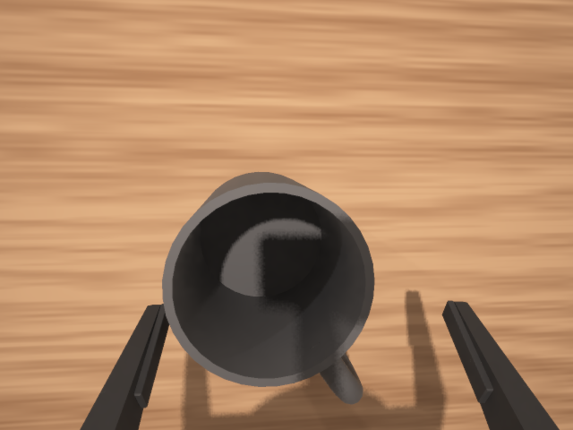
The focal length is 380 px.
<question>Guess how far the point at (187,377) is from the lens.</question>
<answer>20.6 cm.</answer>
<question>Estimate depth: the mug seen at (270,285).</question>
<answer>19.9 cm.</answer>
<question>Tell me whether the point at (148,21) is closer to the camera than the point at (162,388). Reply YES or NO.</question>
<answer>YES.</answer>
